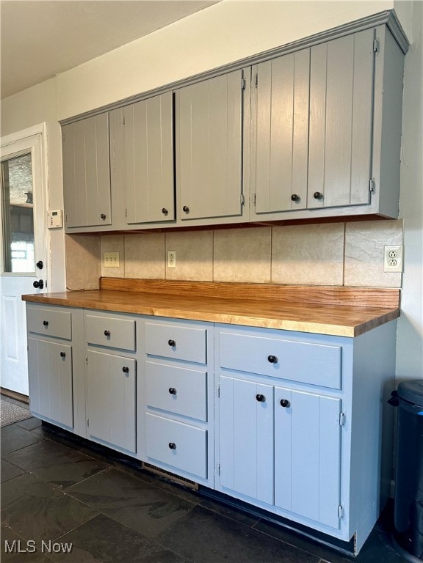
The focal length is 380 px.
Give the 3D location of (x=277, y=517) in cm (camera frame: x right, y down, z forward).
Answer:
(28, 101, 162)

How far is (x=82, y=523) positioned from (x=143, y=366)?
0.70 metres

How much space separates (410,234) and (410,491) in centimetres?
105

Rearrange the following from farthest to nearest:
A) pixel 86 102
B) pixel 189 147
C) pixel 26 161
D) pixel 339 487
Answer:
pixel 26 161
pixel 86 102
pixel 189 147
pixel 339 487

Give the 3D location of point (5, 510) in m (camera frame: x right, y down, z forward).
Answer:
(-0.93, 1.04, 1.71)

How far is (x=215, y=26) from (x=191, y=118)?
0.45 metres

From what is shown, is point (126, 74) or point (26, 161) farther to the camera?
point (26, 161)

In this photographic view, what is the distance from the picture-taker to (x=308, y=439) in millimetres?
1405

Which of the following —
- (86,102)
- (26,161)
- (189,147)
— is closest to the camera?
(189,147)

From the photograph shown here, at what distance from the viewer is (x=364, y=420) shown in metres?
1.44

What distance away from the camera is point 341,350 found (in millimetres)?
1312

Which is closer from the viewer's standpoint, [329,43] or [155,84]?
[329,43]

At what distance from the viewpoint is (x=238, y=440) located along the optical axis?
159cm

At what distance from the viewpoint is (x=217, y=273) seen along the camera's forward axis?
229 cm

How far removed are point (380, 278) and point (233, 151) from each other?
0.92 metres

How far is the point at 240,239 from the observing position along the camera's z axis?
2.20 m

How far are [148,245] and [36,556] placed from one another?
1.77 meters

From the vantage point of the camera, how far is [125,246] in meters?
2.77

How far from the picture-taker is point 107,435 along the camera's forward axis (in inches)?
82.3

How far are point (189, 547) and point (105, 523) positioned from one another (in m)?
0.39

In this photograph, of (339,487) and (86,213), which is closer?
(339,487)

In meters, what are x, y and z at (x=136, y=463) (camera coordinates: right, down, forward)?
(-0.41, 1.01, 2.09)

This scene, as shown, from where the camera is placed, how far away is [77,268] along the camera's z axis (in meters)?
2.79
